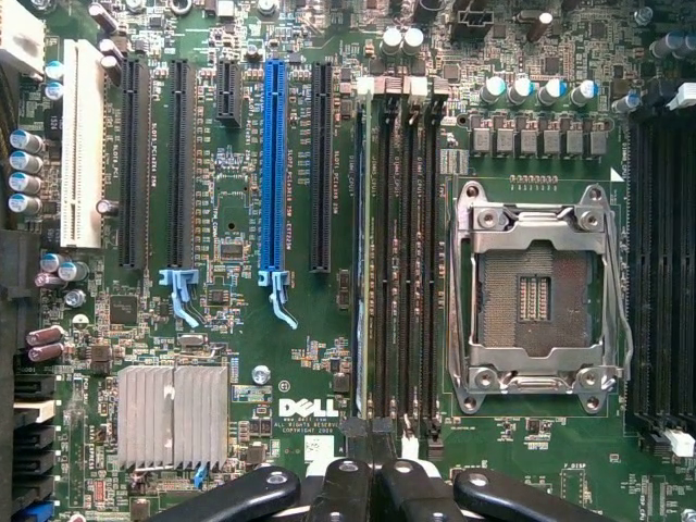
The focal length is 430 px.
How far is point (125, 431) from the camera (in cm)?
18.0
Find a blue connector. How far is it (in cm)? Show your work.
Position in the image: (177, 280)
Opposite edges: (178, 270), (178, 317)
Size in the image = 317 - 270 = 47 px
Real size ≈ 1.9 cm
Depth = focal length * real size / size in the image = 430 * 1.9 / 47 = 17.4 cm
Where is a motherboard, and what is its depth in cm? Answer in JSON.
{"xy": [294, 218], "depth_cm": 19.1}
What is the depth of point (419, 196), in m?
0.191
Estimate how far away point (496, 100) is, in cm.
19.1
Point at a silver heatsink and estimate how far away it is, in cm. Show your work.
Position in the image: (172, 410)
Opposite edges: (119, 417), (226, 417)
Size in the image = 226 - 119 = 107 px
Real size ≈ 4.5 cm
Depth = focal length * real size / size in the image = 430 * 4.5 / 107 = 18.1 cm
